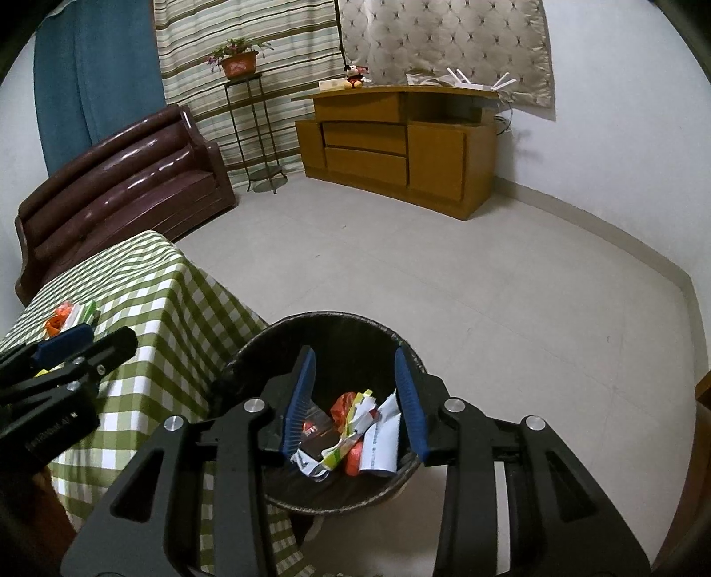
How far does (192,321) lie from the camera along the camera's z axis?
0.249 meters

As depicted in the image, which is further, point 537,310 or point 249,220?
point 249,220

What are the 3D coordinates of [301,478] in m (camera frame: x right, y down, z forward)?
(-0.056, 0.195, 0.225)

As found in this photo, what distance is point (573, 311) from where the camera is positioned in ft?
2.627

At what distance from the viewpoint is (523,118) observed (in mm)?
1105

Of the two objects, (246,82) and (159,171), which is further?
(159,171)

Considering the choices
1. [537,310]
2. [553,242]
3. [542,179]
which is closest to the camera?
[537,310]

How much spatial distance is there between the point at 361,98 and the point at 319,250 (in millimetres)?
849

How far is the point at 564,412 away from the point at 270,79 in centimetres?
257.1

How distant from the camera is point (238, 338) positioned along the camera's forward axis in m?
0.331

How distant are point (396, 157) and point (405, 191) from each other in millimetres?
199

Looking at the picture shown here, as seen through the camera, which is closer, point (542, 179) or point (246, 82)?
point (542, 179)

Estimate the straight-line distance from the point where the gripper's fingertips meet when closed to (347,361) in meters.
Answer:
0.200

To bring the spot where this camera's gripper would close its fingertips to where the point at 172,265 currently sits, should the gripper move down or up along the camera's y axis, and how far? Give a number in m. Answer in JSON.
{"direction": "up", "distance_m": 0.059}

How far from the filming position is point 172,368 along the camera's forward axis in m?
0.178

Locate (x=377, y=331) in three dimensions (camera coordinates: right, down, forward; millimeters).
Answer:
(23, 47, 292)

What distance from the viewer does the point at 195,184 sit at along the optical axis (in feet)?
4.914

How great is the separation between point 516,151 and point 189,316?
172.1cm

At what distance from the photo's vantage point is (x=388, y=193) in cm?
154.3

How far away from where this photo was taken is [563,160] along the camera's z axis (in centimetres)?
108.7

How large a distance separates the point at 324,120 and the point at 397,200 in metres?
0.696

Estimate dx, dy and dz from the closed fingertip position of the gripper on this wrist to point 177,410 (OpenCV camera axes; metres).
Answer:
(-0.139, 0.059, 0.034)

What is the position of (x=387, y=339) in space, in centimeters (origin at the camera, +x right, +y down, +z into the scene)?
(3.3, 5.5, 28.7)

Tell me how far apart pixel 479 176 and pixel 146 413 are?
1.501 metres

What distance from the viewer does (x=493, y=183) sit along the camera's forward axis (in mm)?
1492

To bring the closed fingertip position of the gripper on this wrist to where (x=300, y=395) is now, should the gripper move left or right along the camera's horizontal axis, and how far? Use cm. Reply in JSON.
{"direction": "left", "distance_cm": 2.0}

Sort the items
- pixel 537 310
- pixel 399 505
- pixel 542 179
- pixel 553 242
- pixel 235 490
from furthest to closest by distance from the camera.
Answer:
pixel 542 179 → pixel 553 242 → pixel 537 310 → pixel 399 505 → pixel 235 490
